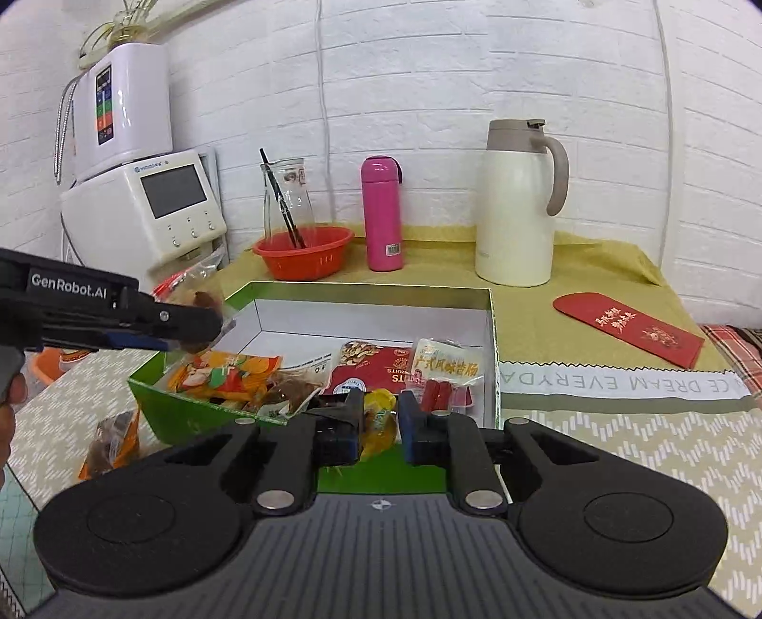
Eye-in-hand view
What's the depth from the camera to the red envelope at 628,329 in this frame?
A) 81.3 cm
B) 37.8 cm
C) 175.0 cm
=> B
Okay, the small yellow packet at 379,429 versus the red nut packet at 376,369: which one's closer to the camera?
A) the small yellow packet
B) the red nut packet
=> A
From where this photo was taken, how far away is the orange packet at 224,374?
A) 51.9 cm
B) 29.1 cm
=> B
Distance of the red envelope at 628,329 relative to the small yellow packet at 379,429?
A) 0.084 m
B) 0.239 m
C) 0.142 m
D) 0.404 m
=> D
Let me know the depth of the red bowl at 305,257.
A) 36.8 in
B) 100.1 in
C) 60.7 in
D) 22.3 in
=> D
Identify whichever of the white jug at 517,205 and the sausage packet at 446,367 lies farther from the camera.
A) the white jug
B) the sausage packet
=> A
